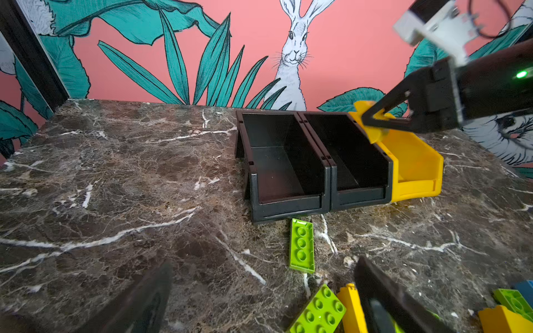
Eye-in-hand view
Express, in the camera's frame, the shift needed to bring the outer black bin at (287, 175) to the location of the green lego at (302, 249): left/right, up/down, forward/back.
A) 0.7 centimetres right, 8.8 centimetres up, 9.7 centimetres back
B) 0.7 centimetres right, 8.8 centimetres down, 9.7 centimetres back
B
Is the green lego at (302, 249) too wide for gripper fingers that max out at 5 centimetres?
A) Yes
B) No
B
